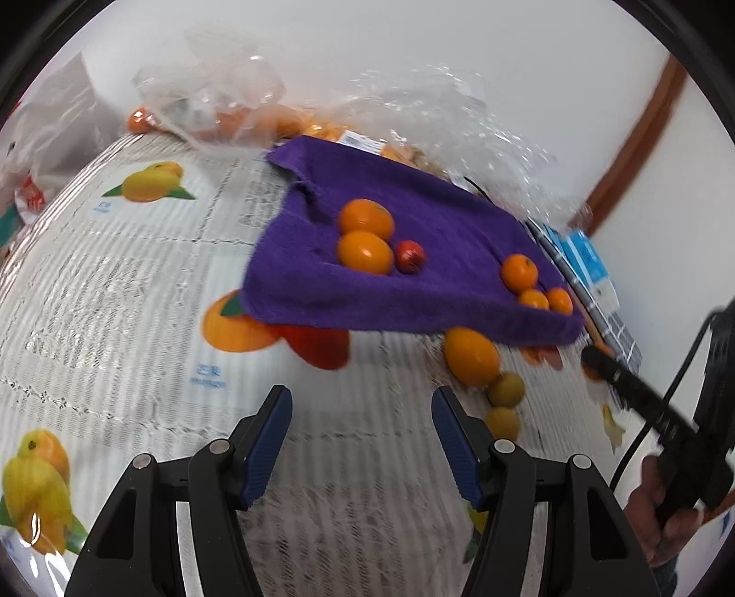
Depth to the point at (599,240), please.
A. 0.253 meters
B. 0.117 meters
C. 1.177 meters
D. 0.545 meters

D.

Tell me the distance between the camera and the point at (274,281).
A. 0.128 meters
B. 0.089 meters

A.

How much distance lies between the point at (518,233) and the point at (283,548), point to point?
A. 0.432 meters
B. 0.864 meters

A.

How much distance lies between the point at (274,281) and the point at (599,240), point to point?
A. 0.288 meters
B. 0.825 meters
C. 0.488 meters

B.

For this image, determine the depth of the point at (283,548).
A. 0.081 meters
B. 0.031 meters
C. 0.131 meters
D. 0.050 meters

A.

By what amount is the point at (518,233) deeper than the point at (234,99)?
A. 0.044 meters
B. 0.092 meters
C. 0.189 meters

C.

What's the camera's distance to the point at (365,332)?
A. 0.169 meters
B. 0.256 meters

A.

